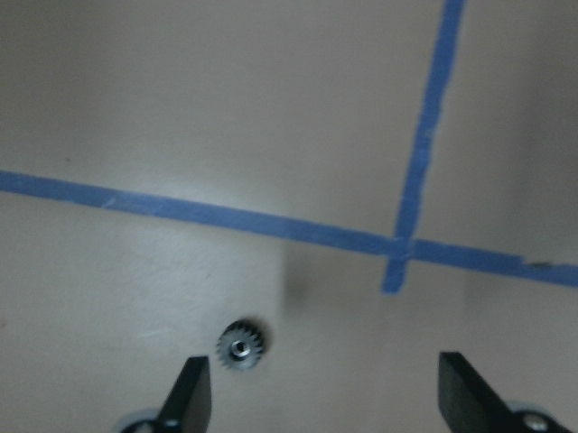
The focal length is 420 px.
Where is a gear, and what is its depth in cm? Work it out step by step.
Location: (239, 346)
Edges: (226, 365), (255, 327)
Size in the image = sqrt((255 - 226)**2 + (365 - 327)**2) = 48 px
True size ~ 2.2 cm
Depth = focal length * true size / size in the image = 420 * 2.2 / 48 = 19.3 cm
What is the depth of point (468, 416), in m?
0.123
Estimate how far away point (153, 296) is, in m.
0.206
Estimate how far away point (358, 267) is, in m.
0.196
